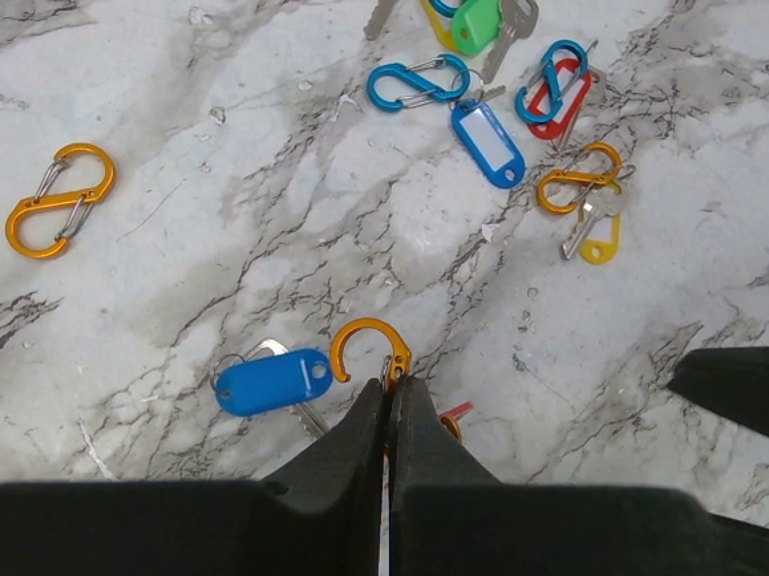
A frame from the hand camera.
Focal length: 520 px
**Distance of the red tag located at (545, 132) from the lens? A rough figure will do.**
roughly 26 cm

**What's the actual width across the blue clip located at (430, 92)? A rough figure will do.**
roughly 2 cm

**What's the biggest dimension of the blue-framed tag located at (477, 126)? A rough figure will do.**
roughly 5 cm

